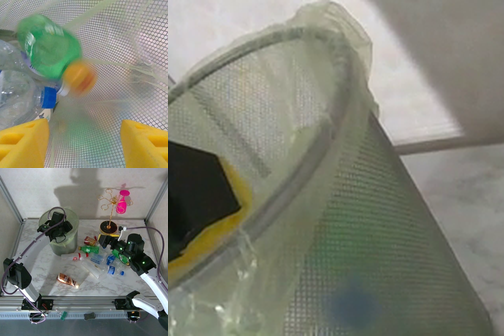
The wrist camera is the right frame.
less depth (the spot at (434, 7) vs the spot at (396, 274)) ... the spot at (396, 274)
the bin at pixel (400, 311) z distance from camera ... 14.2 in
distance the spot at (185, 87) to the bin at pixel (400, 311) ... 10.3 in
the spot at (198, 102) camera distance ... 20.1 in
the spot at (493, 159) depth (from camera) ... 27.0 in
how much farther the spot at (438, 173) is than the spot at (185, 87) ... 8.4 in
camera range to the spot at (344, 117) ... 13.0 in
